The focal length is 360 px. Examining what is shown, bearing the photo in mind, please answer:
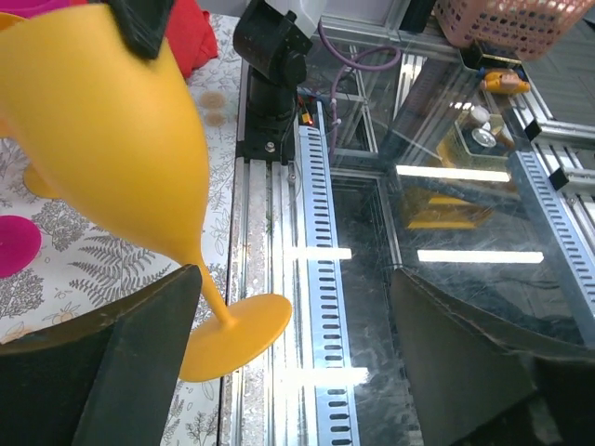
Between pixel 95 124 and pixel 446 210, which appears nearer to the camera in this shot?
pixel 95 124

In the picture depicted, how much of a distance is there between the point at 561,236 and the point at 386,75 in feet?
1.29

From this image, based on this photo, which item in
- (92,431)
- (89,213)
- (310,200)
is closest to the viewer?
(92,431)

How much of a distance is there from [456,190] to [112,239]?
0.47 meters

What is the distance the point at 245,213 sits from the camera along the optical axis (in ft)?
1.48

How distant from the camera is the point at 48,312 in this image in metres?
0.35

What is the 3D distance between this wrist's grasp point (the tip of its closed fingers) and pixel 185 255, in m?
0.07

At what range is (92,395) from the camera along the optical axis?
74mm

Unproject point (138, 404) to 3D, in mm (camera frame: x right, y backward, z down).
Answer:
(-43, -95, 47)

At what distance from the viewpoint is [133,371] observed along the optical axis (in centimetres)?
9.1

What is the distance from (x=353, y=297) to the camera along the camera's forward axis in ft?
1.36

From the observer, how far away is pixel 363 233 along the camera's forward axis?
46.4 cm

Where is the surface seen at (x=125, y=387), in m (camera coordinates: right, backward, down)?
(-0.043, -0.088, 0.039)

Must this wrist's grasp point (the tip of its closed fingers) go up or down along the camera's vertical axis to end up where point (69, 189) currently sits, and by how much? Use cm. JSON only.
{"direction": "up", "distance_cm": 3.5}

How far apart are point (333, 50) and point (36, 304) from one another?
491mm

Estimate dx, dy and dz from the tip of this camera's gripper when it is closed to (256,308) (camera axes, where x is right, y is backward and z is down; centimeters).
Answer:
(-2.2, -6.8, 3.0)

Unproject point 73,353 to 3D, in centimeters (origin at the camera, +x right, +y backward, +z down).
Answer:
(-4.3, -6.8, 2.4)

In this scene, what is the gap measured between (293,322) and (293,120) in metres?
0.30

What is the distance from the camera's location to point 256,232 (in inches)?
17.16

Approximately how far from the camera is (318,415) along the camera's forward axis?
344mm

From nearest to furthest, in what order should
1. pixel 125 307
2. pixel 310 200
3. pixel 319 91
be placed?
1. pixel 125 307
2. pixel 310 200
3. pixel 319 91

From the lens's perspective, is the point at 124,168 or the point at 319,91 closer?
the point at 124,168

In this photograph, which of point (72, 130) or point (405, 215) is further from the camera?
point (405, 215)

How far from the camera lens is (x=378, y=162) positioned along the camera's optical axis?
53.7cm

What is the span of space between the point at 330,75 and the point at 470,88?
28.3 centimetres

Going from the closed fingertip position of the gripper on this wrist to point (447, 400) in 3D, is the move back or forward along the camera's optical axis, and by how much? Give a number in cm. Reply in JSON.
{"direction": "back", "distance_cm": 5.6}

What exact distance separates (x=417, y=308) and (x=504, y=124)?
660mm
